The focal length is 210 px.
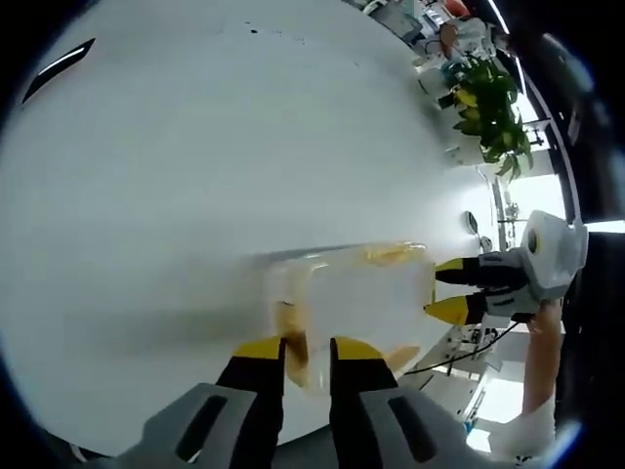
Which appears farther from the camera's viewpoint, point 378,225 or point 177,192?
point 378,225

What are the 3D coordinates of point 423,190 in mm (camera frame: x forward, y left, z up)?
(340, -214, 98)

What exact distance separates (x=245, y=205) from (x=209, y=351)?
0.134 meters

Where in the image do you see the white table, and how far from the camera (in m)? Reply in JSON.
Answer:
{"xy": [176, 176], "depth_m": 0.142}

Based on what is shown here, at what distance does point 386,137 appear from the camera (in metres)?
0.291

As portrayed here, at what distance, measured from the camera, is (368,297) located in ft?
0.799

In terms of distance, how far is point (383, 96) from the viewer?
1.014 ft

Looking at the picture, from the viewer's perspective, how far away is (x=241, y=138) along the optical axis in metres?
0.173

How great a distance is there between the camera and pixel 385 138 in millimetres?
290

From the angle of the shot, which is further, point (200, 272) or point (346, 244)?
point (346, 244)

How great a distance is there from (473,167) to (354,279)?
87.6cm

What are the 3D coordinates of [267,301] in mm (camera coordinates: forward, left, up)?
(179, 39, -54)

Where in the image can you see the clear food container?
[348,298]

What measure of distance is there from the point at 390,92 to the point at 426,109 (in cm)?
19.6

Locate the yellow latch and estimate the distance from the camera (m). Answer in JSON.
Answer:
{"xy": [294, 344], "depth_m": 0.109}

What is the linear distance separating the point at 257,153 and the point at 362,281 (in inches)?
7.22

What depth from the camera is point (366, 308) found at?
241 millimetres

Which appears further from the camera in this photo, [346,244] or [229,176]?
[346,244]

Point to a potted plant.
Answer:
[483,98]

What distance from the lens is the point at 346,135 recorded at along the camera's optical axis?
24.3cm

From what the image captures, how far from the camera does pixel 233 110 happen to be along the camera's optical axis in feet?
0.551
